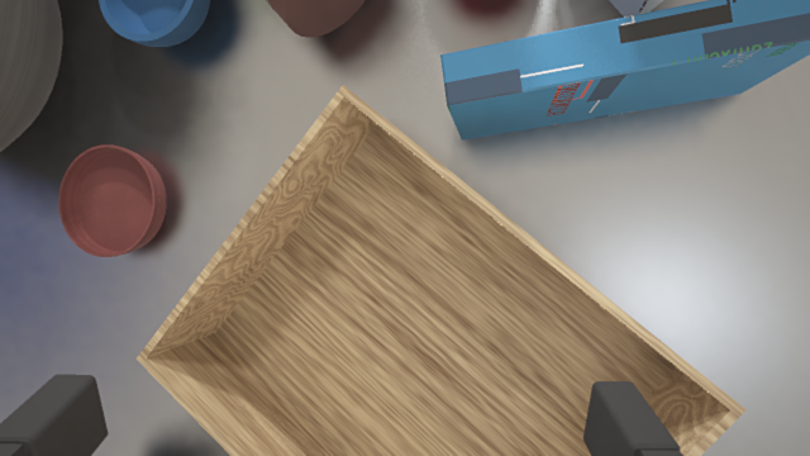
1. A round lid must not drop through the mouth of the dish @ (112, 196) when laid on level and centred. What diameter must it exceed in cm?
about 7 centimeters
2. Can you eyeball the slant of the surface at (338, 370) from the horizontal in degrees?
about 0 deg
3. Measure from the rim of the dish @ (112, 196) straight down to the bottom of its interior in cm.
about 1 centimeter
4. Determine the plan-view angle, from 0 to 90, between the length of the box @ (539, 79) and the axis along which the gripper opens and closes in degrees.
about 8 deg
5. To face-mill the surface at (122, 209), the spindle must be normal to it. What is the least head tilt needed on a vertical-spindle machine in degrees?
about 0 deg
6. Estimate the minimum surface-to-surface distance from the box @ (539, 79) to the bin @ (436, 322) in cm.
about 2 centimeters
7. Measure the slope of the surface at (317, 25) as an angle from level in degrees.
about 90 deg
